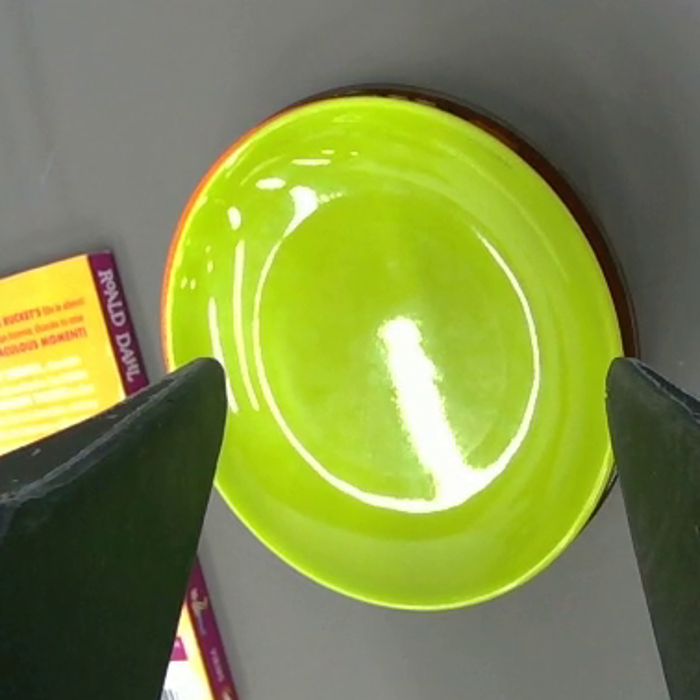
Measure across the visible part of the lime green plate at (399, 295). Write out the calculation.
Physical span ≈ 15.1 cm
Edge pixels: (302, 107), (496, 594)
Apparent span = √((496 − 302)² + (594 − 107)²) = 524 px
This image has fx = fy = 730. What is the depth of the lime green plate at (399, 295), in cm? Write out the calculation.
Distance from the camera = focal length × physical span ÷ apparent span = 730 × 15.1 ÷ 524 = 21.0 cm
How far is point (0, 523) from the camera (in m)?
0.070
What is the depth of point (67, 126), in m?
0.284
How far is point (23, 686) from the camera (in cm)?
7.5
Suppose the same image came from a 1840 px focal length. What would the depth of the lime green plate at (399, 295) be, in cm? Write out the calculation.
Distance from the camera = focal length × physical span ÷ apparent span = 1840 × 15.1 ÷ 524 = 53.0 cm
